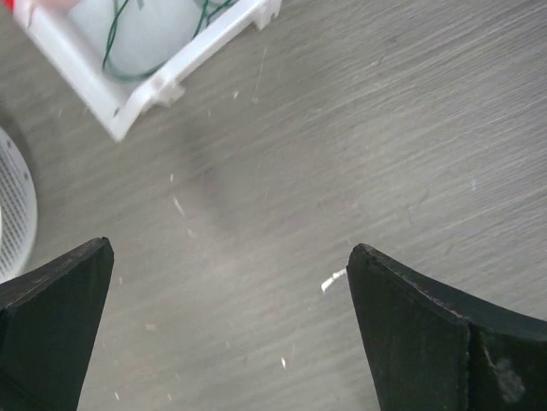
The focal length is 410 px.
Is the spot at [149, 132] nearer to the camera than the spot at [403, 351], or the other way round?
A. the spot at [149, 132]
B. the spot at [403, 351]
B. the spot at [403, 351]

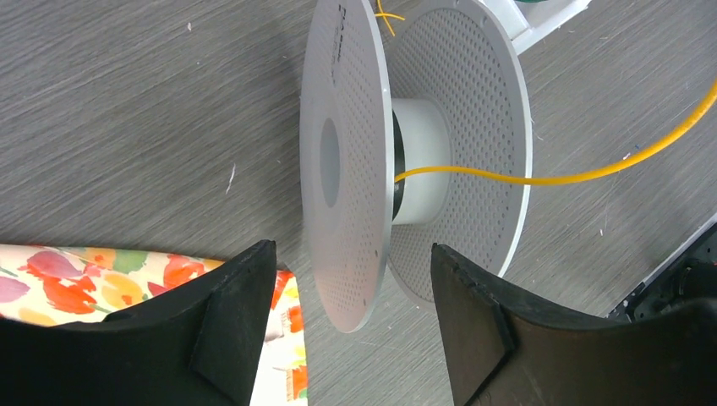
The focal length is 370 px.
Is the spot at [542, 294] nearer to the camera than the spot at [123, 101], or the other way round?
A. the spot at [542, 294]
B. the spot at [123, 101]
B. the spot at [123, 101]

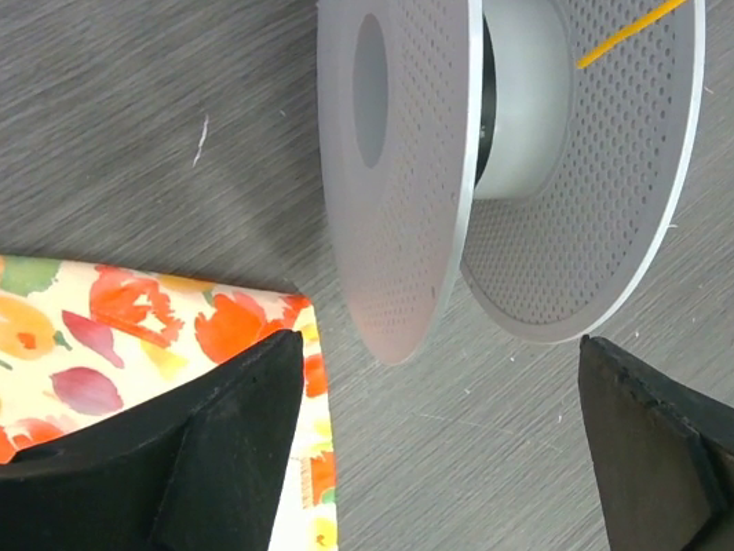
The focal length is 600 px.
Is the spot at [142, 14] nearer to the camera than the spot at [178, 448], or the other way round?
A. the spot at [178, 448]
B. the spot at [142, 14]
A. the spot at [178, 448]

